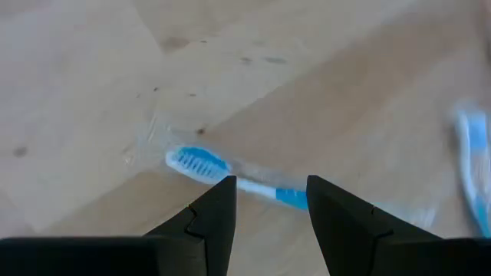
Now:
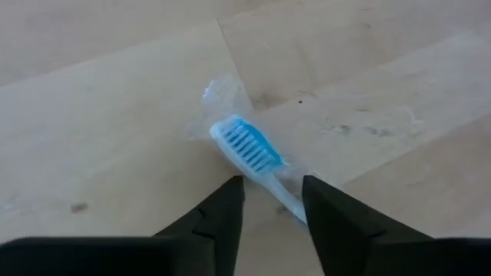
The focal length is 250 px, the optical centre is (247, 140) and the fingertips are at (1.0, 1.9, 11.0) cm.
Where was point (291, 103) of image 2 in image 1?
[196, 43]
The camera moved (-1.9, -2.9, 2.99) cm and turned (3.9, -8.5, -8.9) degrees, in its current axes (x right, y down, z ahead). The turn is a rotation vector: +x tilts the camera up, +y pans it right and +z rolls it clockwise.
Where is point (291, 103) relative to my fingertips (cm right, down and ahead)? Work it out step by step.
Same point in image 1: (196, 43)
Lens distortion: small
Without the rotation = (196, 43) rotated by (-3.9, 8.5, 8.9) degrees = (248, 60)
Disparity in x = 248 − 291 = -43 px
Pixels from centre = 248 − 247 = 1 px
Depth = (focal length × move right − pixels from centre × move ahead) / disparity = (250 × (-1.9) − 1 × 2.99) / (-43) = (-475 − 2.99) / (-43) = -477.99 / (-43) = 11.1 cm
Right of the camera = (x − centre x) × depth / focal length = (291 − 247) × 11.1 / 250 = 2.0 cm
Down from the camera = (y − centre y) × depth / focal length = (103 − 140) × 11.1 / 250 = -1.6 cm
Offset = (right, down, depth) − fingertips = (2.0, -1.6, 11.1) − (1.0, 1.9, 11.0) = (1.0, -3.5, 0.1) cm
Between the fingers? no
